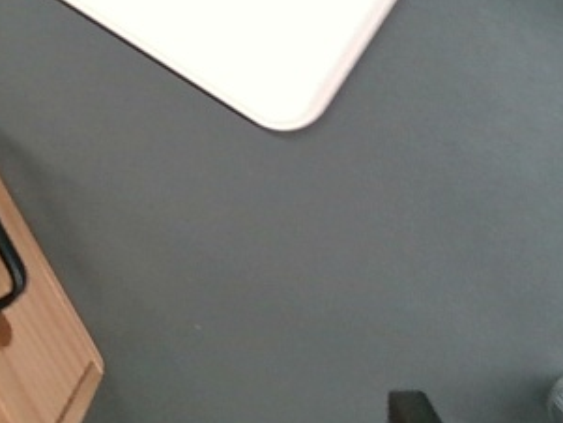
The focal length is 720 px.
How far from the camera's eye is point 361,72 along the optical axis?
1.743ft

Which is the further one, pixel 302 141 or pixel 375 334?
pixel 375 334

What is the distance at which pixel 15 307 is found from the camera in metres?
0.462

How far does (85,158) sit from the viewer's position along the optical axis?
53.5 centimetres

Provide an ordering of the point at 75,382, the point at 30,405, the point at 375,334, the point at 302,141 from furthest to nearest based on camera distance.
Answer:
1. the point at 375,334
2. the point at 302,141
3. the point at 75,382
4. the point at 30,405

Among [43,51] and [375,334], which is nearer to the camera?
[43,51]

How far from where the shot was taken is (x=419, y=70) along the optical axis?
0.533m

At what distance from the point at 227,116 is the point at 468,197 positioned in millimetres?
191

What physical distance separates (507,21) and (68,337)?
0.393 metres

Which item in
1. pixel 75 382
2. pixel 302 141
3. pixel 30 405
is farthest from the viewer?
pixel 302 141

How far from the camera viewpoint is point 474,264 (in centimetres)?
56.8

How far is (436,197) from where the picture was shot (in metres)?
0.555

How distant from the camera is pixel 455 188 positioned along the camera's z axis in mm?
554

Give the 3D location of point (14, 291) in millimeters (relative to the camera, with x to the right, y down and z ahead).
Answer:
(-157, 47, 414)

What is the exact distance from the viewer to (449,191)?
55.5 centimetres

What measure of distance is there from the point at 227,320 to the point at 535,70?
0.975 ft

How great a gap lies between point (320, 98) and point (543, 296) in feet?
0.754

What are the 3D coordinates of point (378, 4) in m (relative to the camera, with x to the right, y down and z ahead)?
(0.070, -0.150, 0.520)

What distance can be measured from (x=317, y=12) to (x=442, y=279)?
22.4cm

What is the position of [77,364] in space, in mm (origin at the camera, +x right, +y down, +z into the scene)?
(-147, 110, 516)

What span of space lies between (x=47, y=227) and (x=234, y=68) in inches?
7.43

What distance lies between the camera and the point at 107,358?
22.47 inches

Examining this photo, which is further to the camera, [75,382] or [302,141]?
[302,141]
